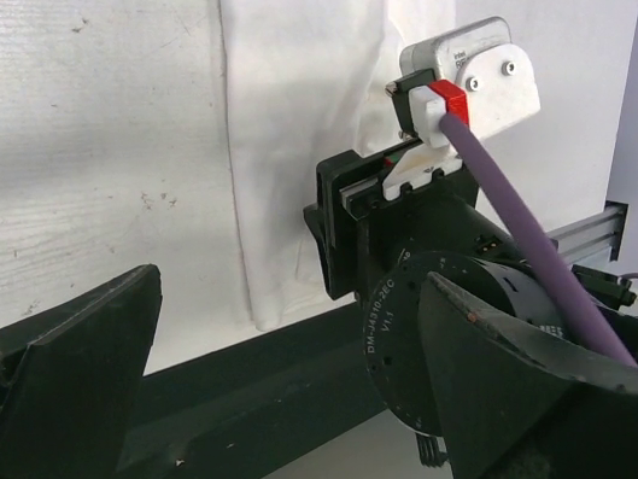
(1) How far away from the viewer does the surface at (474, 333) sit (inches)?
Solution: It's about 3.9 in away.
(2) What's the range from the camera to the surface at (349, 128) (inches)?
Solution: Roughly 14.4 in.
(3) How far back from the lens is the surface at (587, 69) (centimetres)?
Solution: It's roughly 57.5 cm from the lens.
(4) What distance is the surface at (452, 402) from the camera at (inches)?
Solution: Its depth is about 4.6 in.
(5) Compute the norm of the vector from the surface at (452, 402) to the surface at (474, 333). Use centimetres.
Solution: Looks like 2.5 cm.
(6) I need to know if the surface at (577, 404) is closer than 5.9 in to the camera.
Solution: yep
